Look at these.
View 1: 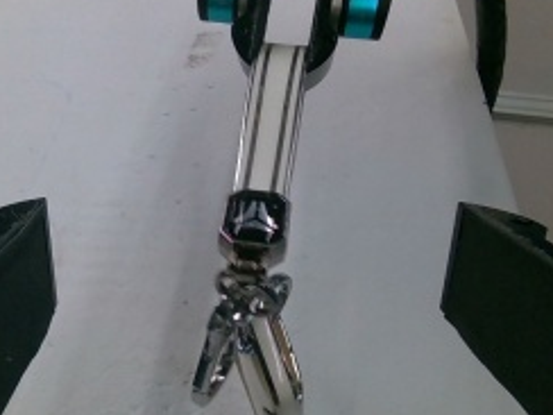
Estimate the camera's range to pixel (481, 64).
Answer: 36.0 centimetres
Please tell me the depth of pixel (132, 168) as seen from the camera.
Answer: 31.6 centimetres
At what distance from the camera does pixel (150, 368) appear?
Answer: 23.6 centimetres
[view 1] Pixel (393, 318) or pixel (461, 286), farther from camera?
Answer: pixel (393, 318)
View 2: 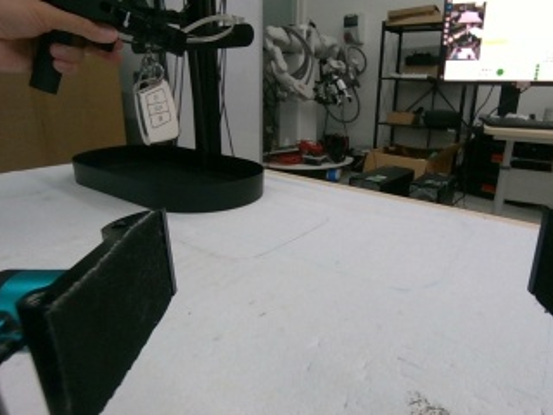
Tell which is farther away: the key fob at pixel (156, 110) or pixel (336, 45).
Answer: pixel (336, 45)
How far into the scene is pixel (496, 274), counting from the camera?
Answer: 27.0 centimetres
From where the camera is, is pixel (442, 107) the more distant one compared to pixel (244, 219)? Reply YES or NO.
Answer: YES
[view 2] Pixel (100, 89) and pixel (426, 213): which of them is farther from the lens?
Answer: pixel (100, 89)
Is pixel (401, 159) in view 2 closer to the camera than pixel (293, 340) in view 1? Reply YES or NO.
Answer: NO
